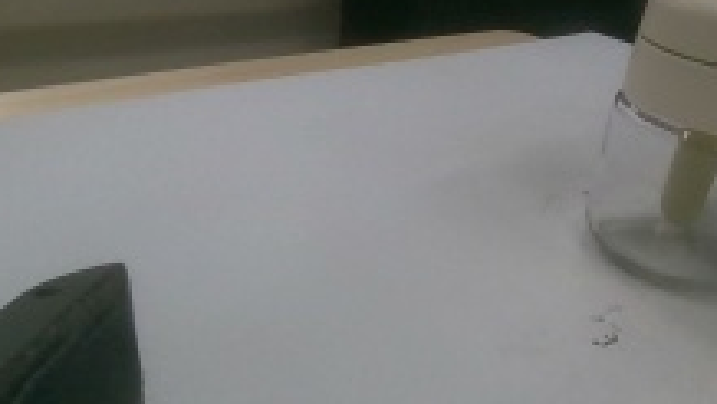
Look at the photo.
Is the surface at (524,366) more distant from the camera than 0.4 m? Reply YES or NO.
NO
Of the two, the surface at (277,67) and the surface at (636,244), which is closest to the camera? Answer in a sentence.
In the depth comparison of the surface at (277,67) and the surface at (636,244), the closer one is the surface at (636,244).
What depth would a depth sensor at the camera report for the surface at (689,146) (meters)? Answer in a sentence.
The range from the camera to the surface at (689,146) is 0.262 m.
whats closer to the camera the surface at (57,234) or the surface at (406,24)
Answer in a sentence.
Weighing the surface at (57,234) against the surface at (406,24) for camera distance, the nearer is the surface at (57,234).
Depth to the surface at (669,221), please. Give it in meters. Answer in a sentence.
The camera depth at the surface at (669,221) is 0.276 m.
